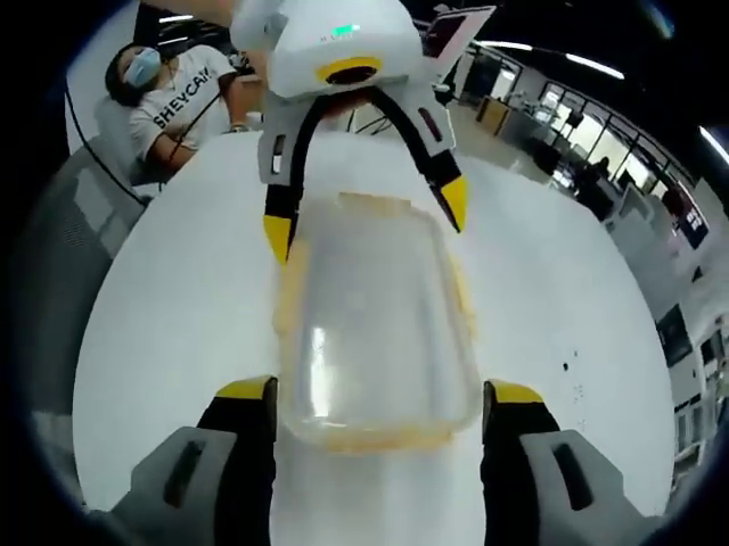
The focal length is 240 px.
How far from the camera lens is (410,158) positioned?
426 mm

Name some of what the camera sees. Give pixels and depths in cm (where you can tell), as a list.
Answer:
- container (370, 330): 20.5 cm
- seated person (171, 85)

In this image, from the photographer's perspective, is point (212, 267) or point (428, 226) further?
point (428, 226)

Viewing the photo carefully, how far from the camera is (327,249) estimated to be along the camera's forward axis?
0.25 meters

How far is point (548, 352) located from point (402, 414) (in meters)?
0.19

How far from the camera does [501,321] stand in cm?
23.5

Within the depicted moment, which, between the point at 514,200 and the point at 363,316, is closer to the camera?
the point at 363,316

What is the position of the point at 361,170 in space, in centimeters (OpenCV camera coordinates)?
(-1.9, -17.4, 36.4)

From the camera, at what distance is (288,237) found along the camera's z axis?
0.16 m

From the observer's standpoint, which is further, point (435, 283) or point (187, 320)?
point (435, 283)

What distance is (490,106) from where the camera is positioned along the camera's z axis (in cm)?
331.7

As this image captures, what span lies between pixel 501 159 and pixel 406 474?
12.049 ft

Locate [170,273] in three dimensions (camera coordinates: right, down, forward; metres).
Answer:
(-0.222, -0.004, 0.195)

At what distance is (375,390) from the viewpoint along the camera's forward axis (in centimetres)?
17.4

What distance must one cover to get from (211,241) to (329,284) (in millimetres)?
153

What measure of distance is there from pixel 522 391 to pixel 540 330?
20.6 cm

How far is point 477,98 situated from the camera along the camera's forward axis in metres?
3.90

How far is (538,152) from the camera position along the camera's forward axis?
3207 millimetres
